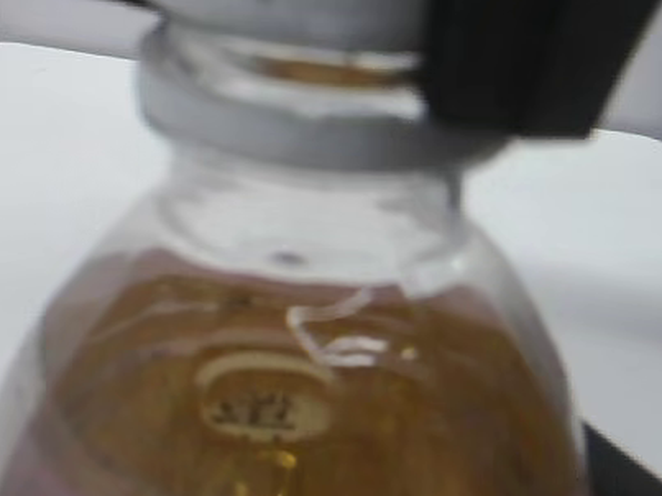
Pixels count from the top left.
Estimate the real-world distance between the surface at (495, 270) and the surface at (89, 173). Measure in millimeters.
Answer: approx 231 mm
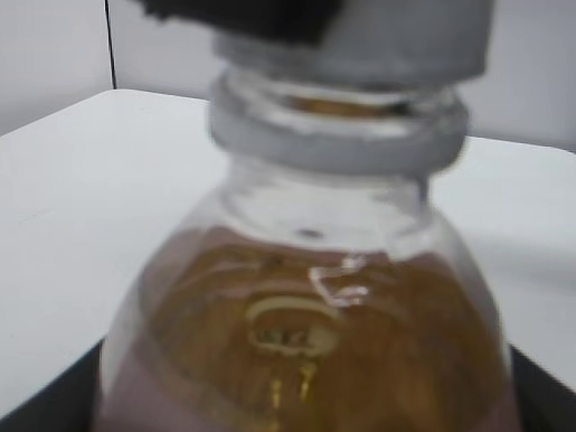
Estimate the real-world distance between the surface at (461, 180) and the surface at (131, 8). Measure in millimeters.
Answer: approx 419 mm
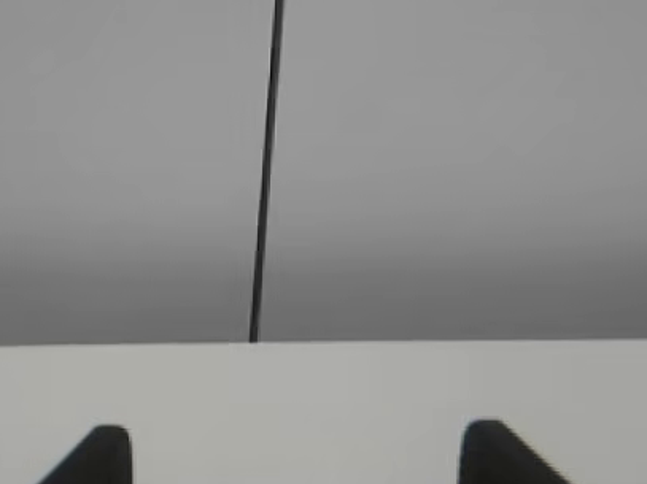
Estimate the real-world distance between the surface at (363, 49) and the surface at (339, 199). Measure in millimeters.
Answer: approx 105 mm
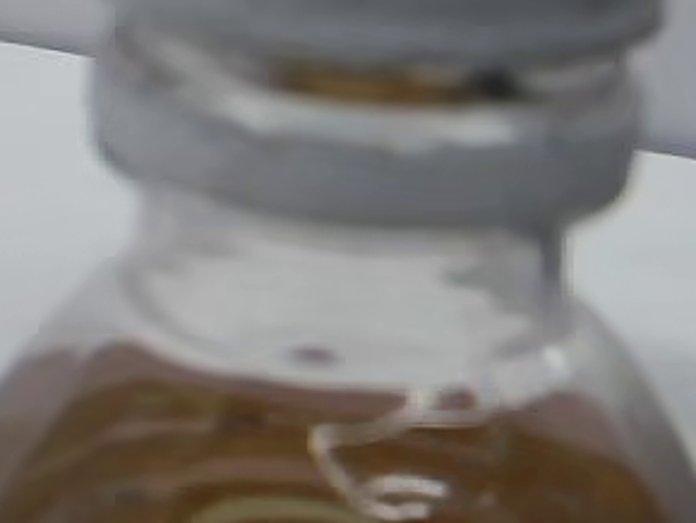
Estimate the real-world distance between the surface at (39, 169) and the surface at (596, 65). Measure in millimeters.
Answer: approx 276 mm
